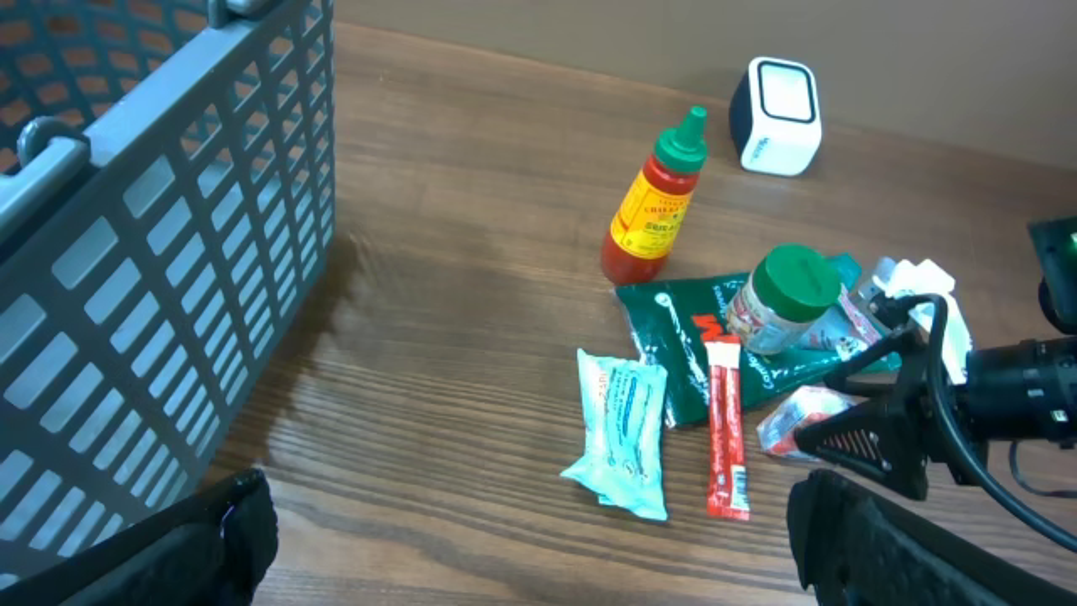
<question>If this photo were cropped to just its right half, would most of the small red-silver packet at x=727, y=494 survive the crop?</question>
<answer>Yes.</answer>
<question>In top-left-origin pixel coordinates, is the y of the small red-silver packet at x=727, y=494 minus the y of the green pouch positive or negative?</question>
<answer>Positive.</answer>
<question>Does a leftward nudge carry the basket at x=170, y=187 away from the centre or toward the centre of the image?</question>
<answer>Away from the centre.</answer>
